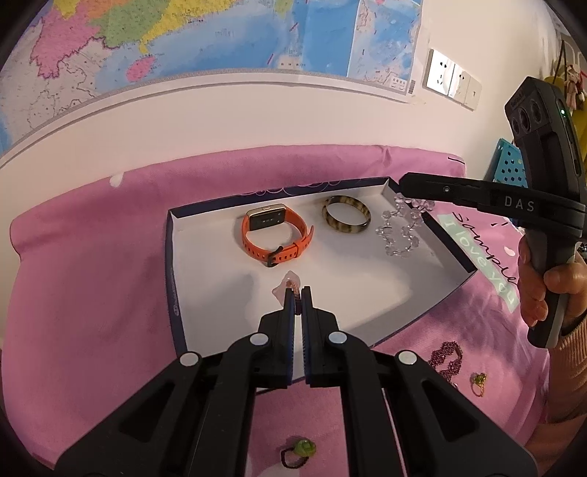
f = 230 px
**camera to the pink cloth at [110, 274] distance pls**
6.9 inches.

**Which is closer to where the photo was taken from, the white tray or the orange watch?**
The white tray.

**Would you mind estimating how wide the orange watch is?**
2.6 inches.

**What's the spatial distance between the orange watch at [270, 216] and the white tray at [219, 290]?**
3.7 inches.

